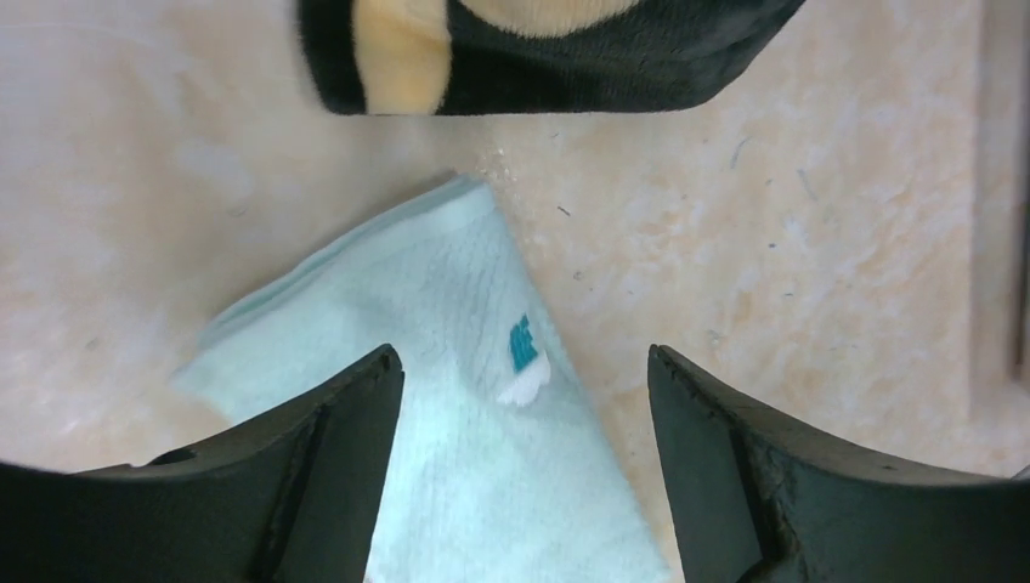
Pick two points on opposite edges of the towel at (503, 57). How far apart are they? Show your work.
True size ≈ 15.9 cm
Opposite edges: (305, 57), (754, 57)
Size in the image = 754 - 305 = 449 px
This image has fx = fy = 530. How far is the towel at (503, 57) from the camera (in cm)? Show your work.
Depth = focal length · true size / size in the image = 530 · 15.9 / 449 = 18.8 cm
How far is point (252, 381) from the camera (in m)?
0.19
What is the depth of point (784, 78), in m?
0.27
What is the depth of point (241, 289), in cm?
18.8
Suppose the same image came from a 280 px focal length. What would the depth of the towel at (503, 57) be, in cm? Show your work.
Depth = focal length · true size / size in the image = 280 · 15.9 / 449 = 9.9 cm
